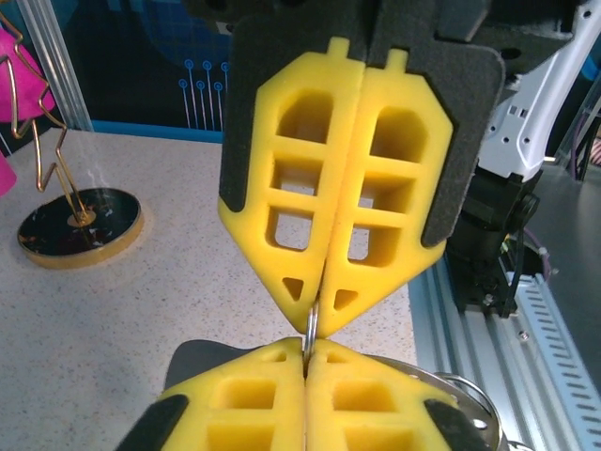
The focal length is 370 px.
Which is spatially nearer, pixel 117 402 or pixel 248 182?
pixel 248 182

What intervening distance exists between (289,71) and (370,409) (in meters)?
0.068

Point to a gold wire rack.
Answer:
(39, 170)

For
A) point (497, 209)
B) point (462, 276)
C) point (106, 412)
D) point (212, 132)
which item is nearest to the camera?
point (106, 412)

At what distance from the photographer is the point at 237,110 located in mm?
72

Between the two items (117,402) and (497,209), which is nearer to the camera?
(117,402)

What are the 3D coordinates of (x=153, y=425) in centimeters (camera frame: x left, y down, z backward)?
(2.3, 3.1, -5.6)

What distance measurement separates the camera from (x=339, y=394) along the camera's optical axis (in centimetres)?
7.1

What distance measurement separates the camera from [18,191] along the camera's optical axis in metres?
0.582

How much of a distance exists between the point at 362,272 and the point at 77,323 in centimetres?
42.1

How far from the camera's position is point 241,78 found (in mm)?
70

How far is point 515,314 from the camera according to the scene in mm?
427

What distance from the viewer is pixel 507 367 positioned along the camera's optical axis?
37.5 centimetres

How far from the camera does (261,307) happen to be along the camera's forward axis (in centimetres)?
42.4

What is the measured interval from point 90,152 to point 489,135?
26.38 inches

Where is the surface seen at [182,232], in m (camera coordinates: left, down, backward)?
(0.167, 0.011, -0.519)

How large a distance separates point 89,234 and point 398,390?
0.510 meters

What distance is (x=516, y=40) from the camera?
8.9cm
